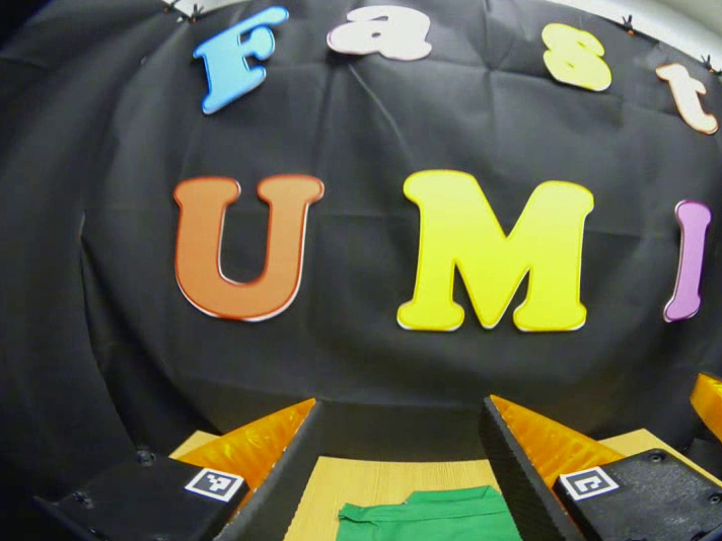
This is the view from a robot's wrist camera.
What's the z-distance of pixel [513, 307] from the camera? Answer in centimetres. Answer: Around 46.7 centimetres.
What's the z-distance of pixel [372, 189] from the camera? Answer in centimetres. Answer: Around 49.5 centimetres.
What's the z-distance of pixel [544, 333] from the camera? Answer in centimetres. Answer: Around 46.1 centimetres.
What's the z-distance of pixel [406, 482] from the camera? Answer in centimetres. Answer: Around 46.1 centimetres.
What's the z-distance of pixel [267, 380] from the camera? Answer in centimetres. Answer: Around 52.4 centimetres.
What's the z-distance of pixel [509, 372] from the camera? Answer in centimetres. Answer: Around 46.7 centimetres.
